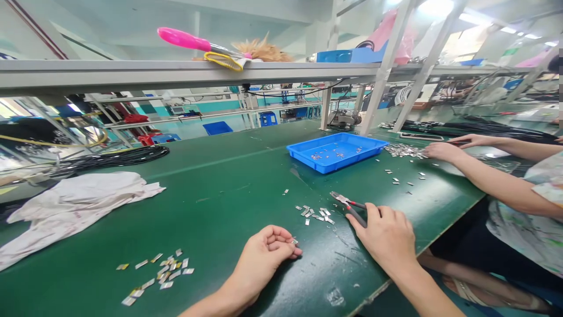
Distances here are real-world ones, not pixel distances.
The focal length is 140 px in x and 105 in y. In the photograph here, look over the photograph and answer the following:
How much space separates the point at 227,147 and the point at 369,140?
0.758 m

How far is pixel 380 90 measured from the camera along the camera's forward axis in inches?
23.25

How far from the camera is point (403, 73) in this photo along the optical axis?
2.185 feet

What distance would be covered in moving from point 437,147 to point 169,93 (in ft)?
11.323

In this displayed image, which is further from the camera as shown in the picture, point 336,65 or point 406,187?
point 336,65

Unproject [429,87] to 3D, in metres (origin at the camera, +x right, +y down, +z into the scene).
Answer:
(1.532, -0.973, 1.406)

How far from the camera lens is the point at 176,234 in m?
0.317

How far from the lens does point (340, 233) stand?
0.923ft

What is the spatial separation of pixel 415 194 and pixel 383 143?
306mm

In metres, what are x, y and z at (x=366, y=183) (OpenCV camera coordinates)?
(0.260, 0.105, 0.418)

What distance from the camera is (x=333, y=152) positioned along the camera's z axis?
24.95 inches

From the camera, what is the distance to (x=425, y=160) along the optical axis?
20.21 inches

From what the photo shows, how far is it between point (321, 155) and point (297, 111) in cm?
425.1

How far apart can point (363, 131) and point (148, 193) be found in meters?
0.987

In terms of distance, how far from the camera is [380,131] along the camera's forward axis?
0.898 meters

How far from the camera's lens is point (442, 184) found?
397mm

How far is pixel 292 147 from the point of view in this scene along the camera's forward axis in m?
0.617

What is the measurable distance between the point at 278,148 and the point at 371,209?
0.534 meters

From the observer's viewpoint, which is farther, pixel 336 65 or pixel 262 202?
pixel 336 65

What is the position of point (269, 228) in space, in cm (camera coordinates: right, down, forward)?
(-2.4, 17.3, 25.2)
